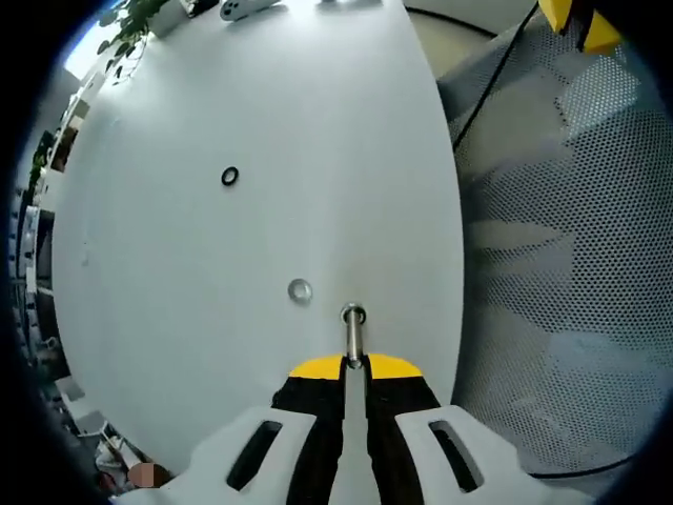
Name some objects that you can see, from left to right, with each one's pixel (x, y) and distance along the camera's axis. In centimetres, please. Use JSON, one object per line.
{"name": "black rubber ring", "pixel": [229, 176], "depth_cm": 17.9}
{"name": "silver metal washer", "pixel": [300, 290], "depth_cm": 17.7}

